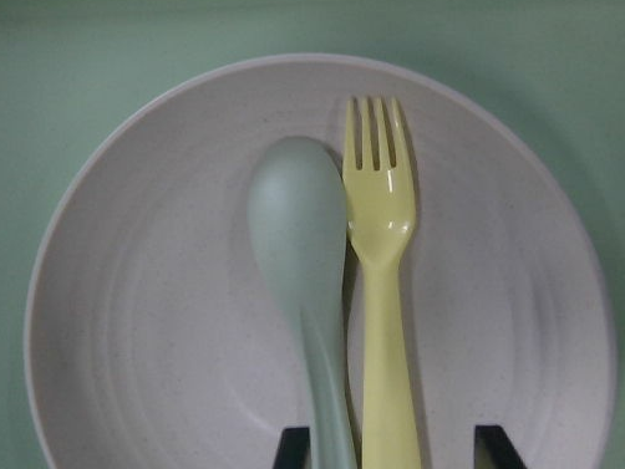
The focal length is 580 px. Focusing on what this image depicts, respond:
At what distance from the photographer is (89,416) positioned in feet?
0.723

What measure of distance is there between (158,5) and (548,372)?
7.75 inches

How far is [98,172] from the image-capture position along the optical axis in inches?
8.23

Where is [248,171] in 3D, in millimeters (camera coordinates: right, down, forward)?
(-23, -23, 216)

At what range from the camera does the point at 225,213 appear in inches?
8.57

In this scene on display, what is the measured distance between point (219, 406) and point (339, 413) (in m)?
0.048

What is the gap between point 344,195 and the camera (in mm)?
205

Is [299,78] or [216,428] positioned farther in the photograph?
[216,428]

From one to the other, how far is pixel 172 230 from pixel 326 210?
0.198 feet

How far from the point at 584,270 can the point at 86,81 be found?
197mm

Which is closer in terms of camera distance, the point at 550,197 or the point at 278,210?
the point at 550,197

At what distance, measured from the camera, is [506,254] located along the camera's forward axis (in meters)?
0.196

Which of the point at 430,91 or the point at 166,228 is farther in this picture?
the point at 166,228

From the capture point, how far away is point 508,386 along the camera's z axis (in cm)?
19.8

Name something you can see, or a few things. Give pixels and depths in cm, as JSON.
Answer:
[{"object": "plate", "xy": [135, 325], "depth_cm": 22.3}, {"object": "fork", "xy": [384, 325], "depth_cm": 20.0}]

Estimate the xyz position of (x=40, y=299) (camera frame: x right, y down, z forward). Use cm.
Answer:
(-9.7, 2.3, 21.3)

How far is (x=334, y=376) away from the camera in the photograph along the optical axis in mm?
204

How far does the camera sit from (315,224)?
0.659ft
